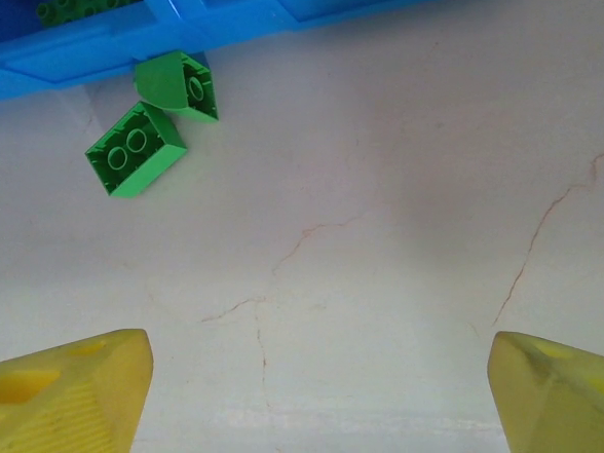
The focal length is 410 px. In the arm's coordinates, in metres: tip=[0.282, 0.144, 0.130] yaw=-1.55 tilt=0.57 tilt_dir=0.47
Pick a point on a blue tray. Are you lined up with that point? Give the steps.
Blue tray: at (297, 6)
Going straight down, the gripper lands at: (381, 283)
Offset right in the picture ~ -0.032 m
Offset up in the picture ~ 0.127 m
Picture right, in the arm's axes = (cos(yaw), sin(yaw)) = (cos(-1.55), sin(-1.55)) = (0.021, -1.000)
Picture up, in the arm's axes = (-sin(yaw), cos(yaw)) = (1.000, 0.021)
Move = offset right * picture right + offset up * picture up = -0.032 * (0.021, -1.000) + 0.127 * (1.000, 0.021) = (0.126, 0.035) m
Target = tip + move = (0.282, 0.144) + (0.126, 0.035) = (0.408, 0.179) m
Length of the move = sqrt(0.126**2 + 0.035**2) = 0.131 m
Lined up (within 0.02 m)? 0.131 >= 0.02, so no
